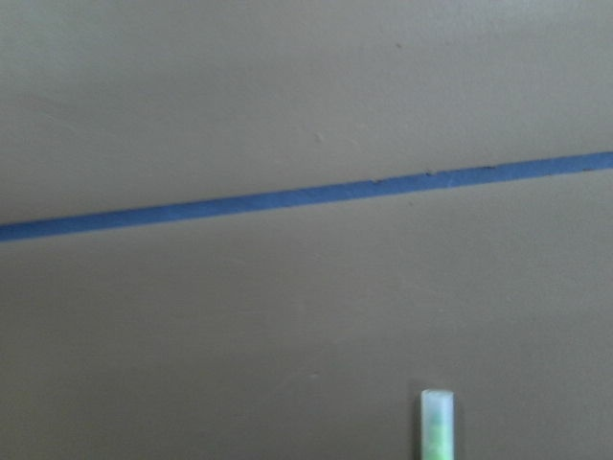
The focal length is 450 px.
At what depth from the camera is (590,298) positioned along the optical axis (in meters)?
0.243

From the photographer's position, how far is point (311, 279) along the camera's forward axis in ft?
0.802

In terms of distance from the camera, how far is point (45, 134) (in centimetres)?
25.1

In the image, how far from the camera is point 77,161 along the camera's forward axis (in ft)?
0.818

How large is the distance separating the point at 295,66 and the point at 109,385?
204 millimetres

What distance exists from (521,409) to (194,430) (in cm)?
17.5

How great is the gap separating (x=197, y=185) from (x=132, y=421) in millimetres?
131

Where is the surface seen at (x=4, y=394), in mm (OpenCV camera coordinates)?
(-163, 87, 238)

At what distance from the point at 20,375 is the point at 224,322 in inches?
4.46

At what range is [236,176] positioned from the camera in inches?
9.80

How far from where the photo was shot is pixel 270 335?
242 mm

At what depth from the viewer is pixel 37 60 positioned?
25.5 centimetres

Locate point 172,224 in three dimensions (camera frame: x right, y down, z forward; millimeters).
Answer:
(-74, -4, 247)

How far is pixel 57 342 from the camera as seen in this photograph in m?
0.241

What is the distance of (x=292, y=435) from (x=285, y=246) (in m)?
0.101

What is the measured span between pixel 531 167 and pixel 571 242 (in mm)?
47

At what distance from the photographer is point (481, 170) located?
25.0cm

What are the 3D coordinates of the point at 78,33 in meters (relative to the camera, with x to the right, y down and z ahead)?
(-0.132, -0.115, 0.256)
